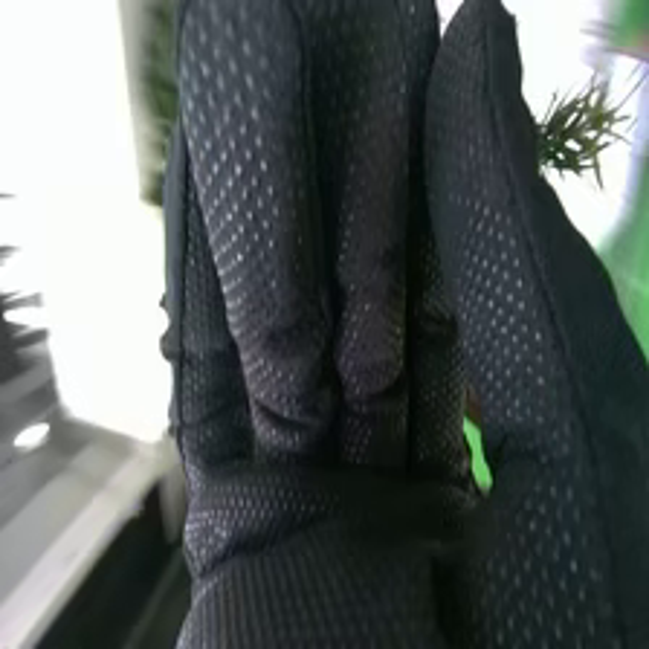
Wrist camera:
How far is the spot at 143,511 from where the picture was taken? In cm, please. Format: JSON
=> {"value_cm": 188}
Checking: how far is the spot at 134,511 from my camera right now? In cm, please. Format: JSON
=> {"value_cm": 183}
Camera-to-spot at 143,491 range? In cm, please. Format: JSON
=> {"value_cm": 188}
